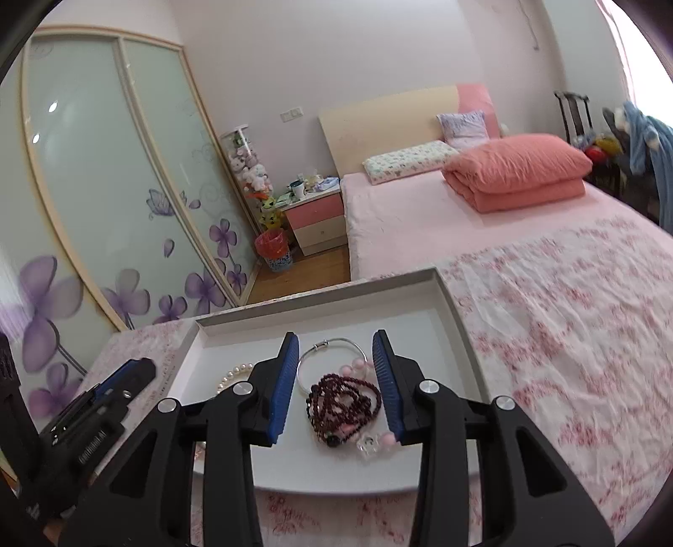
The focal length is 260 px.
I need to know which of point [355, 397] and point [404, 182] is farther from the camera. Point [404, 182].
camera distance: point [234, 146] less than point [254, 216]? Yes.
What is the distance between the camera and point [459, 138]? About 1.65 meters.
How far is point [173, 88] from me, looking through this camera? About 1.30 meters.
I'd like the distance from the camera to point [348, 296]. About 0.29 meters.
